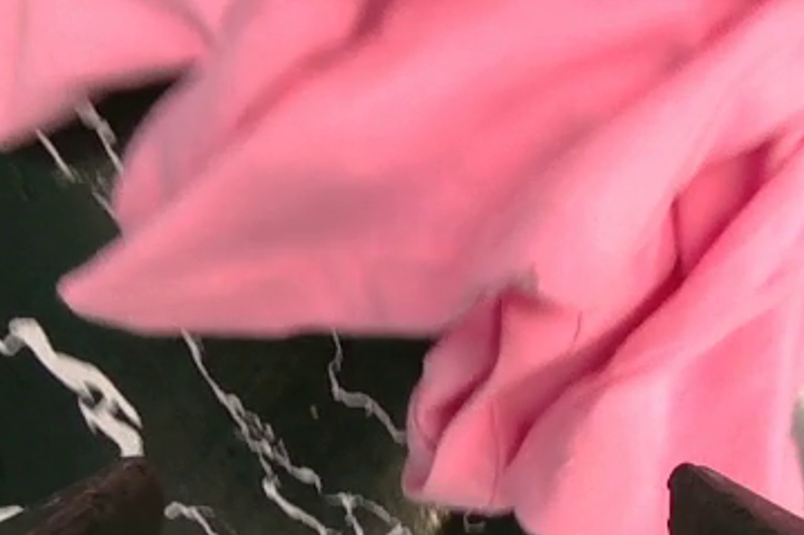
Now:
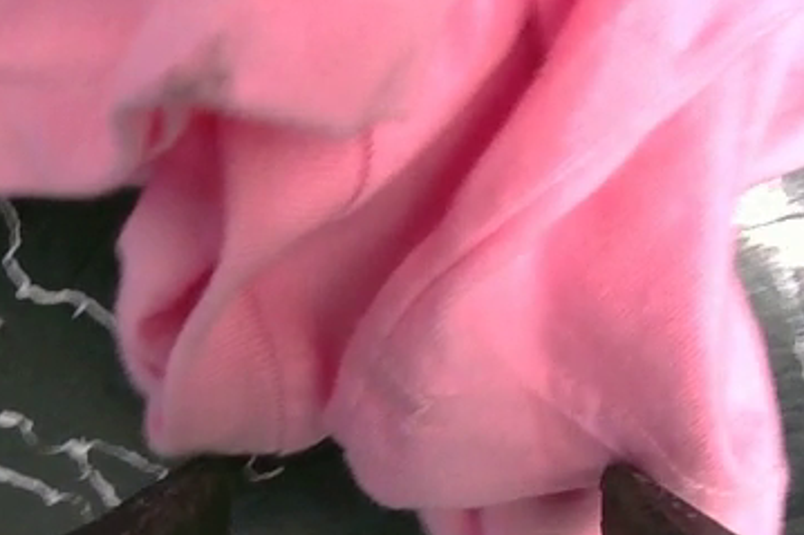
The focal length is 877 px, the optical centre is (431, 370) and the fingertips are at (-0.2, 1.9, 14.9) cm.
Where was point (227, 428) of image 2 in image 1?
[459, 487]
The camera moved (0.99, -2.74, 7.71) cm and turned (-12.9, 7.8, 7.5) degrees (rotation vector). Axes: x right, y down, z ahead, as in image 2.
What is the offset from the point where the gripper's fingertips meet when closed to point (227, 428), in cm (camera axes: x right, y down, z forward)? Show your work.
In image 1: (459, 487)
Lens distortion: small
Corrected for the turn = (459, 487) rotated by (12.9, -7.8, -7.5) degrees = (341, 292)
Shift in y = 292 - 428 = -136 px
Pixels from centre = 292 - 370 = -78 px
Depth = (focal length * move down - pixels from centre * move ahead) / shift = (877 * (-2.74) - (-78) * 7.71) / (-136) = (-2402.98 - (-601.38)) / (-136) = -1801.6 / (-136) = 13.2 cm
Right of the camera = (x - centre x) * depth / focal length = (227 - 431) * 13.2 / 877 = -3.1 cm
Down from the camera = (y - centre y) * depth / focal length = (428 - 370) * 13.2 / 877 = 0.9 cm
Offset = (right, down, depth) - fingertips = (-3.1, 0.9, 13.2) - (-0.2, 1.9, 14.9) = (-2.9, -1.0, -1.7) cm
Is that point where the fingertips would close? no
